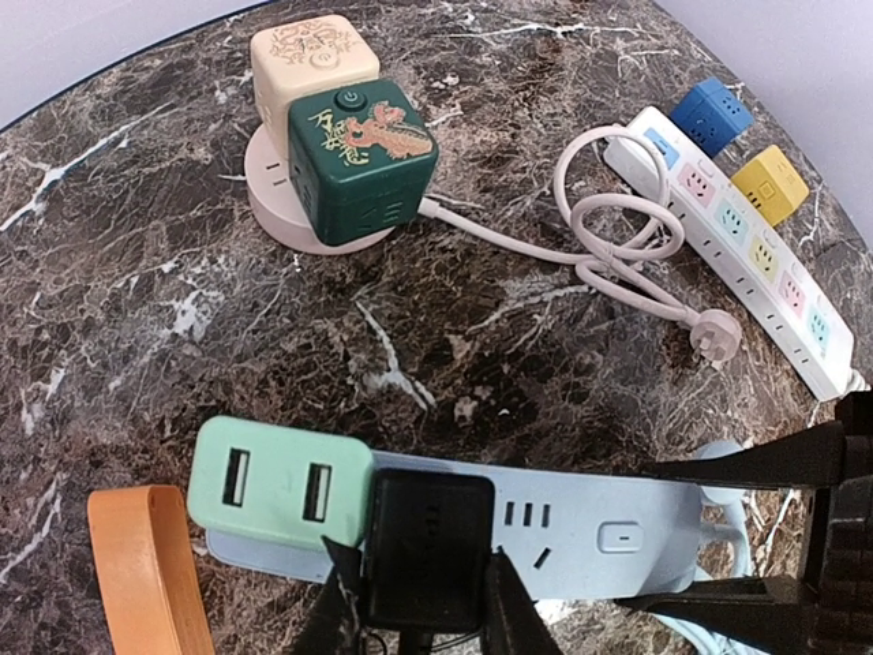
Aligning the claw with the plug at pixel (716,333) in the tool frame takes 19.2 centimetres right and 2.6 centimetres down.
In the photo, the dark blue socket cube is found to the right of the gripper.
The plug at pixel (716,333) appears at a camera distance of 27.3 centimetres.
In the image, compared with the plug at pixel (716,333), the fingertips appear lower.
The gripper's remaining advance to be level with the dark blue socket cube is 32.0 centimetres.
